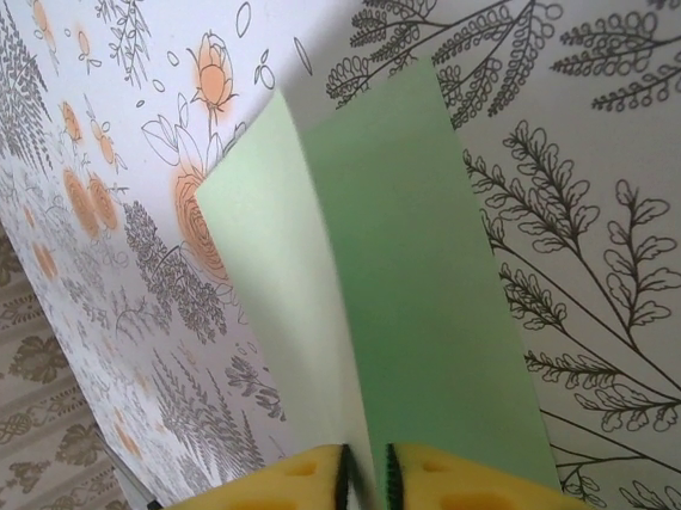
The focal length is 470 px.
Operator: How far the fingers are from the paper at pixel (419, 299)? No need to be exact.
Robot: approx. 0.03 meters
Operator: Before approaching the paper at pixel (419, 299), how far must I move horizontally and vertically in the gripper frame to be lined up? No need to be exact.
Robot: right by 0.01 meters, up by 0.03 meters
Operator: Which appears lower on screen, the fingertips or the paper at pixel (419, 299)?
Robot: the fingertips
